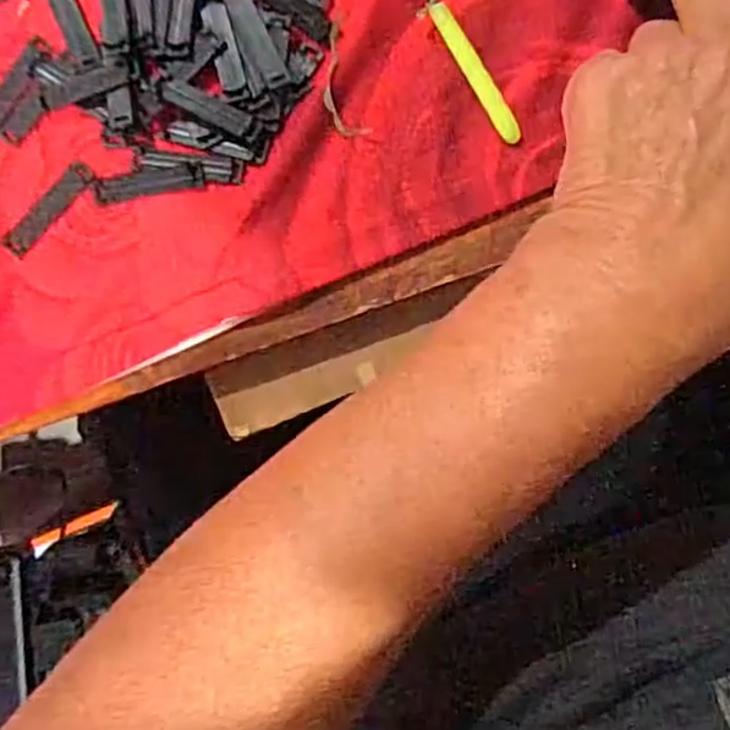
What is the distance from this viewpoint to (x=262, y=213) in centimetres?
32.1

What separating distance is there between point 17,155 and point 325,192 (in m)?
0.129

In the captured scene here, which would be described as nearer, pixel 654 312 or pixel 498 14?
pixel 654 312

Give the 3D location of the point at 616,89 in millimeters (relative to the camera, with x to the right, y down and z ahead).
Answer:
(74, -81, 217)

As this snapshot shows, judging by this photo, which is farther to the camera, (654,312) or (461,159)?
(461,159)

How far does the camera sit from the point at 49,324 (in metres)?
0.335

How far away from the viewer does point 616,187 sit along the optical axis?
8.05 inches

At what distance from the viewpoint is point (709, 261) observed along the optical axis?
19.4 cm

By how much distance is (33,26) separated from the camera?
1.079 ft

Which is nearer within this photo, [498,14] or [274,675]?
[274,675]

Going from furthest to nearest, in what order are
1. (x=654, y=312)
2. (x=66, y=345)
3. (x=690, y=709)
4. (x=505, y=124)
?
(x=66, y=345), (x=505, y=124), (x=690, y=709), (x=654, y=312)

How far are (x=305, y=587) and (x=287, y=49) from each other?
21.6 centimetres

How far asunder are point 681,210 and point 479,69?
14.0 centimetres

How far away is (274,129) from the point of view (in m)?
0.317

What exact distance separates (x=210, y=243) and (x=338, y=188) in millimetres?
56

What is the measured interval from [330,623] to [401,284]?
0.156 m

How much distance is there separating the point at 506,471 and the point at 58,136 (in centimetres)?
24.4

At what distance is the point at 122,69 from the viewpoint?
0.319 m

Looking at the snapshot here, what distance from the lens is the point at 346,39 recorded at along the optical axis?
311mm

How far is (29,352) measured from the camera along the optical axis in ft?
1.101

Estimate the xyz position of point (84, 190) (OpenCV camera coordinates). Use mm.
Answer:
(-115, -73, 332)

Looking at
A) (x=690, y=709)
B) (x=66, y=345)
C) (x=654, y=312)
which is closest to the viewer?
(x=654, y=312)

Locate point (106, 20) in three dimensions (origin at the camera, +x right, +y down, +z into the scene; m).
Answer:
(-0.105, -0.141, 0.320)
